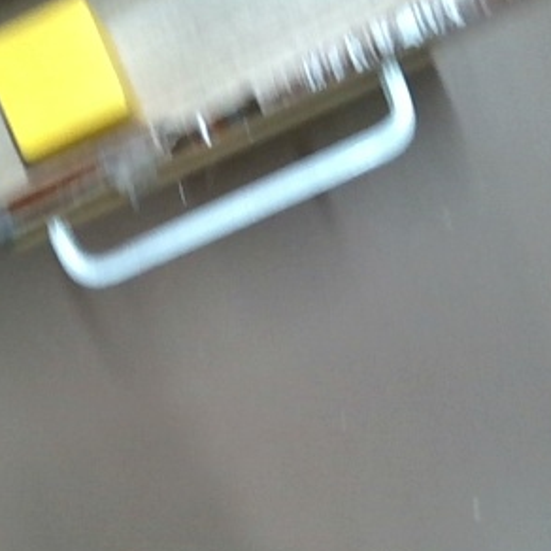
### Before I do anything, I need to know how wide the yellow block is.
The estimated width of the yellow block is 50 mm.

